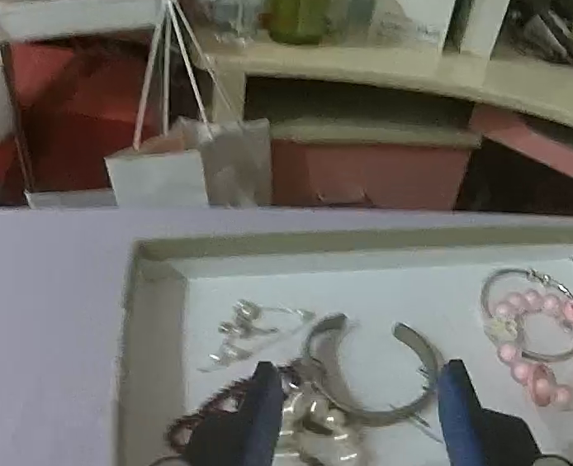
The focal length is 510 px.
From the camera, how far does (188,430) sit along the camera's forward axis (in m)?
0.21

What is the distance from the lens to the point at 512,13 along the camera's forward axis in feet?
2.58

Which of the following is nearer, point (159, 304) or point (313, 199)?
point (159, 304)

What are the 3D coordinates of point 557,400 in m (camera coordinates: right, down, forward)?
(0.141, 0.088, 0.229)

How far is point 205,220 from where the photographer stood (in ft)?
1.08

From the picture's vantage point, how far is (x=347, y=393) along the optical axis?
0.23 m

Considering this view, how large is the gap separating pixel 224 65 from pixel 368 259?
35.6 cm

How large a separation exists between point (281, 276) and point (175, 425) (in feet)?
0.36

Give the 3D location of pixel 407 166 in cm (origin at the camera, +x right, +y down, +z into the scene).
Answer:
(17.2, -9.7, 71.1)

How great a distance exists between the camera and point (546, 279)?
0.30m

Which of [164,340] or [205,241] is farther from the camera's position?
[205,241]

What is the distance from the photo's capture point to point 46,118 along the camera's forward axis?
1.848ft

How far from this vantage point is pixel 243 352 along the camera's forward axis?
0.820 ft

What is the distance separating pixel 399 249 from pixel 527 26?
2.247 ft

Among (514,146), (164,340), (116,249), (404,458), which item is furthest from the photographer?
(514,146)

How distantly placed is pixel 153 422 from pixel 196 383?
31mm

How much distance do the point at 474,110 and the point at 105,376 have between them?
622 millimetres

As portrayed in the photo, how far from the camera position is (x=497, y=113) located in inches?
25.88

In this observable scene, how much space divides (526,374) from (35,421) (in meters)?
0.25

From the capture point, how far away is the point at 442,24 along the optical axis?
25.29 inches

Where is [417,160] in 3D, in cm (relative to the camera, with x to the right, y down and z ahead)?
(18.5, -10.5, 70.5)

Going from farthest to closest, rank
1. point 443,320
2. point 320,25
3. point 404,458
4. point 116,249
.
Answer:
point 320,25 > point 116,249 > point 443,320 > point 404,458

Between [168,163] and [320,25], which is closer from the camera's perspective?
[168,163]
